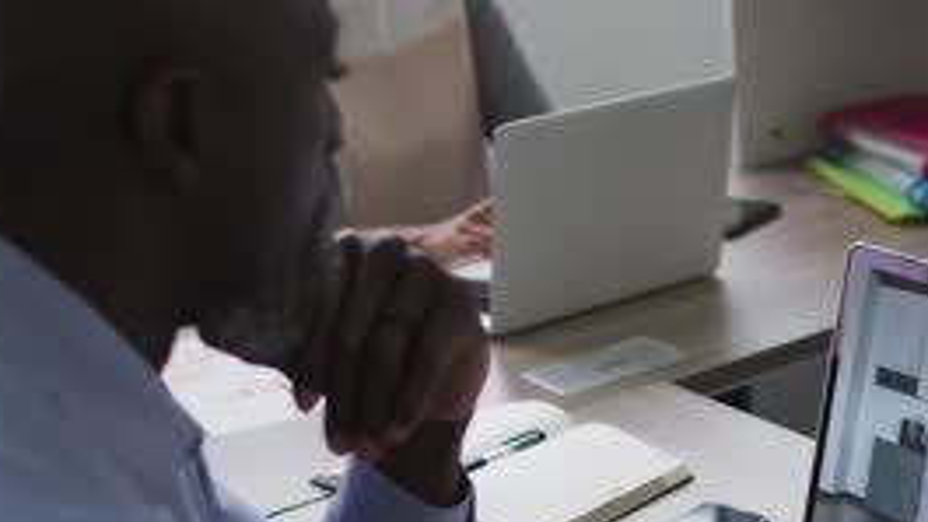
How far does the camera sit from the notepad seen at (x=558, y=478) (cm)? Answer in JSON.
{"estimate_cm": 223}
